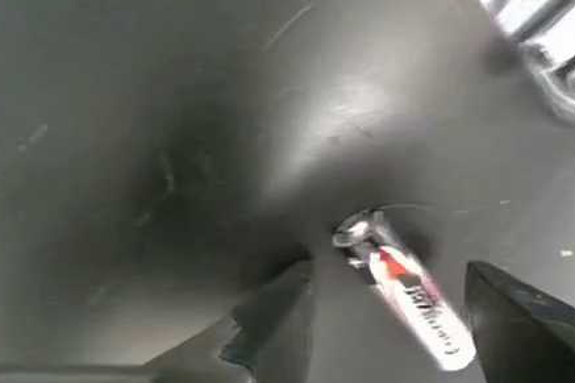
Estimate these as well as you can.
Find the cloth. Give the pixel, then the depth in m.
I'd need a view that shows the cloth, and this one doesn't.
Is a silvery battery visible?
Yep
